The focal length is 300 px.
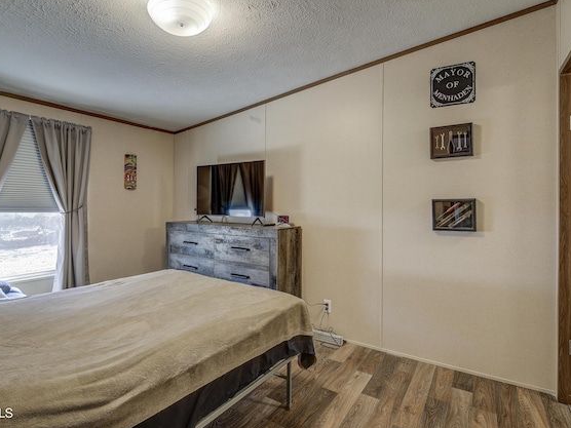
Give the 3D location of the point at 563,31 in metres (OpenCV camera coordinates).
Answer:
(1.77, -1.16, 1.87)

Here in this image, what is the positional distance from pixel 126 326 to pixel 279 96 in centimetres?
276

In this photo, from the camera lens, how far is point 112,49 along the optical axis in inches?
91.6

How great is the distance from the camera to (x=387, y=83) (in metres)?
2.67

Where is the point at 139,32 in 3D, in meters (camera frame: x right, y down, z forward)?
(-1.04, -1.30, 2.12)

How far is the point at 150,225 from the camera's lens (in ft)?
14.3

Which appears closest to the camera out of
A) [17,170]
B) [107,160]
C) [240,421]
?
[240,421]

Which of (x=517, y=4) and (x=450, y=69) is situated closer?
(x=517, y=4)

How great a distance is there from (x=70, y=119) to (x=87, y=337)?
10.4 feet

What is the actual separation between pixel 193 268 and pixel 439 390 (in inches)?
108

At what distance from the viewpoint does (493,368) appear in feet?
7.27

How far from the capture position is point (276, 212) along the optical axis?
11.2ft

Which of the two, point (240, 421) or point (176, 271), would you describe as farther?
point (176, 271)

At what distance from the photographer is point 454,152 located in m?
2.31

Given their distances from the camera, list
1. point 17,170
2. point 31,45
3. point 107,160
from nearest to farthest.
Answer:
point 31,45 → point 17,170 → point 107,160

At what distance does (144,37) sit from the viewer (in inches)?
86.0

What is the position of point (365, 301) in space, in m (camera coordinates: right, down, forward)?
(0.75, 0.83, 2.79)

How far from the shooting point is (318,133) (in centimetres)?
308

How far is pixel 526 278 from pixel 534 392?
78 cm

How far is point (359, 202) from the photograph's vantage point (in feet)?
9.22

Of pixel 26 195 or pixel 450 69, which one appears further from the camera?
pixel 26 195

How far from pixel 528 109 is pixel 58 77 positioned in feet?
12.9

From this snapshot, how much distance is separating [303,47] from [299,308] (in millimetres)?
2036
